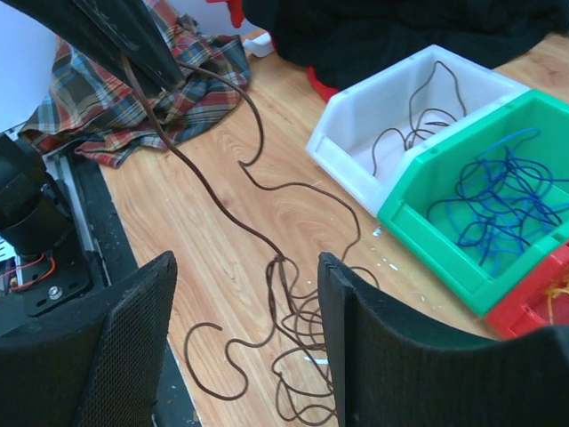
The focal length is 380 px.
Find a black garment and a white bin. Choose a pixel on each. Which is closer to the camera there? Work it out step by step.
Black garment: pixel (348, 37), depth ≈ 56.0 cm
White bin: pixel (367, 110), depth ≈ 42.5 cm
Compare the depths: 42.5 < 56.0
Closer: white bin
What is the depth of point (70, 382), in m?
0.065
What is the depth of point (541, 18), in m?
0.516
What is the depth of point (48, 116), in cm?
55.8
